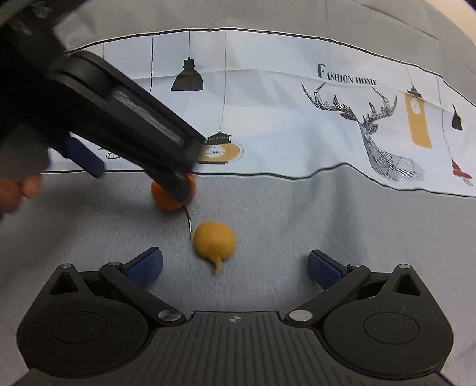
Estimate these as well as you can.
is the smaller yellow-orange fruit over 1 centimeter wide Yes
Which of the two, the smaller yellow-orange fruit or the thin dark stem, is further from the camera? thin dark stem
